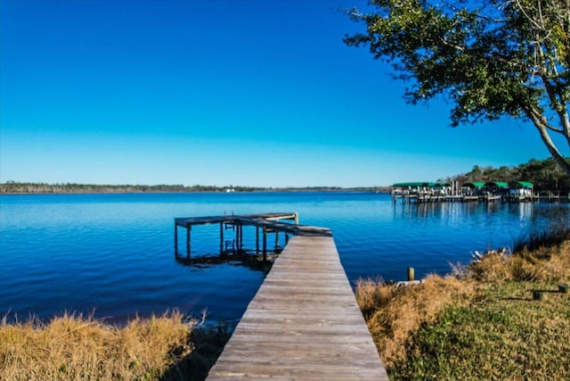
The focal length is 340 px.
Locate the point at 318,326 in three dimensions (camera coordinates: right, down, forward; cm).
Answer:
(45, 181, 458)

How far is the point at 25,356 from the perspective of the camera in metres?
5.65

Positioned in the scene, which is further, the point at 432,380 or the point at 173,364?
the point at 173,364

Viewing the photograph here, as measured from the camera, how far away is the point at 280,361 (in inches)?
140

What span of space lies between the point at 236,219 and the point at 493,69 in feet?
53.1

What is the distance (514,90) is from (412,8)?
3.64m

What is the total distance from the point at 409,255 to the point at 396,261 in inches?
71.5

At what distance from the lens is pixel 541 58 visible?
9.30 meters

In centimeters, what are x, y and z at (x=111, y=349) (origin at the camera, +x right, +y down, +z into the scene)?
(-307, 281, 605)

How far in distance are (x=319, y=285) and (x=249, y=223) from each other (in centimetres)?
1419

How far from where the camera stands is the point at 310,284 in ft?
22.5

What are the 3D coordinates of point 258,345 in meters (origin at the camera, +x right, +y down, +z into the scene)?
(-0.30, 1.79, 3.94)

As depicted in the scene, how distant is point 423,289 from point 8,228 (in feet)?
124

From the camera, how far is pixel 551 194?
68.6 meters

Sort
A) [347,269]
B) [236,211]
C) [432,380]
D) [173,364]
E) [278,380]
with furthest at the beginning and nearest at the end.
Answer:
[236,211] → [347,269] → [173,364] → [432,380] → [278,380]

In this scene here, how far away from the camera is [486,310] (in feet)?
22.1

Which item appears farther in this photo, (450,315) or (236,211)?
(236,211)

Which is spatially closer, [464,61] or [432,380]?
[432,380]

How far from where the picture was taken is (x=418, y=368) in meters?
5.10

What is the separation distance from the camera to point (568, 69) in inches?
364

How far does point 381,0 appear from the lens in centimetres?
1041

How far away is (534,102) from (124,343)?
12098 mm

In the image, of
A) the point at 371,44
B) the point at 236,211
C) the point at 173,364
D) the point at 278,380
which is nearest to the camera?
the point at 278,380
